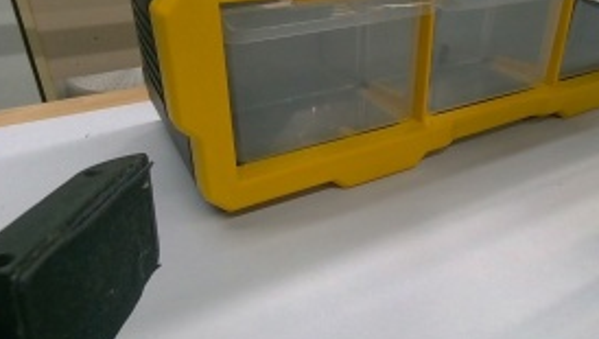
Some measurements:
**Which is closer to the camera if you compare the spot at pixel column 307, row 156 and the spot at pixel column 556, row 265?**
the spot at pixel column 556, row 265

**Depth of the spot at pixel column 405, row 27 from the viewer? Roughly is fine.**
~254 mm

**Okay, the spot at pixel column 130, row 75 versus the spot at pixel column 103, row 305: which one's closer to the camera?**
the spot at pixel column 103, row 305

**Find out if the spot at pixel column 595, row 270 is farther than 400 mm from the camera**
no

**What is the distance between the spot at pixel column 405, row 27 and the spot at pixel column 103, row 305, measured point to point? Roughly is fine.**
~221 mm

**Give the depth of the spot at pixel column 453, row 22 relative to the camera. Roughly is fine.**
~271 mm

